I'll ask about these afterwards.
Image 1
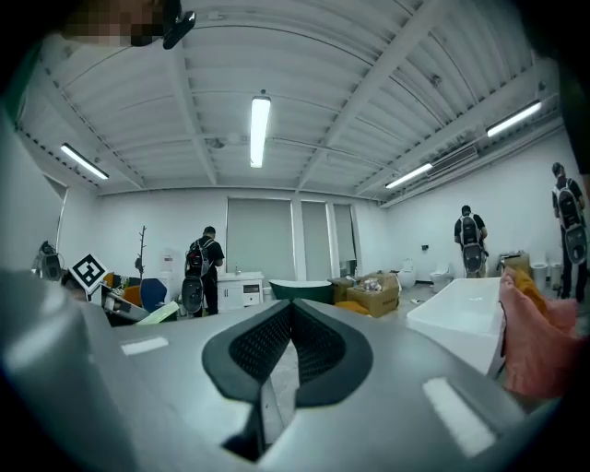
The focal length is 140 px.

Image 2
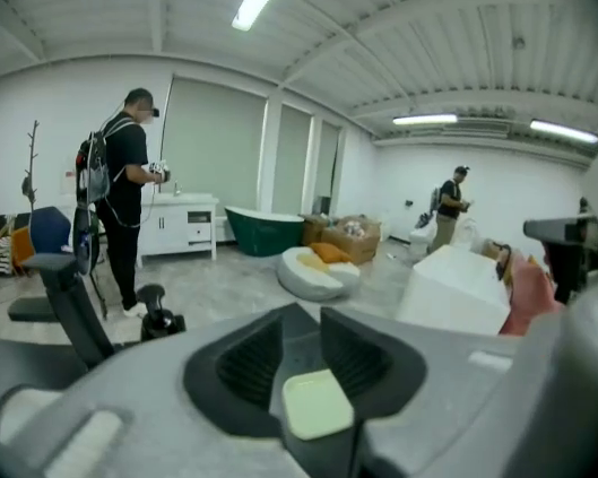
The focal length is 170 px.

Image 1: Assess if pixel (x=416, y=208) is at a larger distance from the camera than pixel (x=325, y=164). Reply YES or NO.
YES.
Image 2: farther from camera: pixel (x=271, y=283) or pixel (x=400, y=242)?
Between pixel (x=271, y=283) and pixel (x=400, y=242), the more distant from the lens is pixel (x=400, y=242).
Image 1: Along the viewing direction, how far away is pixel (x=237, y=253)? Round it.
Pixel (x=237, y=253) lies at roughly 10 ft from the camera.
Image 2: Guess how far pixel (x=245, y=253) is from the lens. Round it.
The camera is separated from pixel (x=245, y=253) by 8 ft.
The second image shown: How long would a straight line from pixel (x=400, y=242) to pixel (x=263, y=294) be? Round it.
Measured point to point, pixel (x=400, y=242) and pixel (x=263, y=294) are 12 ft apart.
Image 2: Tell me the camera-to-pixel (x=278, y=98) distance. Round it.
Pixel (x=278, y=98) appears at a camera distance of 8 ft.
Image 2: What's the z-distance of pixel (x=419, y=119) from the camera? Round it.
The distance between the lens and pixel (x=419, y=119) is 7 ft.
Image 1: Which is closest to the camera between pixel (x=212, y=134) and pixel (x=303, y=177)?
For pixel (x=212, y=134) versus pixel (x=303, y=177), closer to the camera is pixel (x=212, y=134).
